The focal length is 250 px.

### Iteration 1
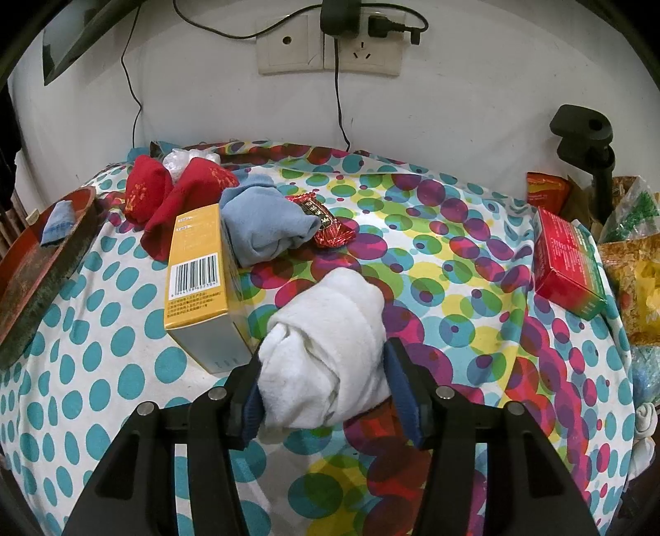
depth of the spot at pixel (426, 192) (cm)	22.5
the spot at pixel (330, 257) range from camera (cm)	18.0

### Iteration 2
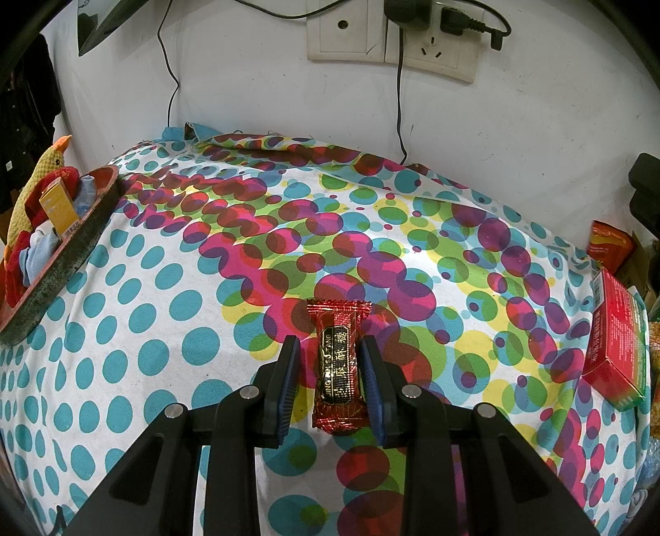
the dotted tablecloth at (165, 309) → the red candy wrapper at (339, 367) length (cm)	12.9
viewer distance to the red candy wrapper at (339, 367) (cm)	11.4
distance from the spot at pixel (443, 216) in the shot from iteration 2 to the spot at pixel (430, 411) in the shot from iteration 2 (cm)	18.8
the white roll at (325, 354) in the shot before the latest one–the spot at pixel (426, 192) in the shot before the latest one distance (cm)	19.7
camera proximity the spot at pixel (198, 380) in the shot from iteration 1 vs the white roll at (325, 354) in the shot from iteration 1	white roll at (325, 354) in the shot from iteration 1
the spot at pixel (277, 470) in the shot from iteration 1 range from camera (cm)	9.2
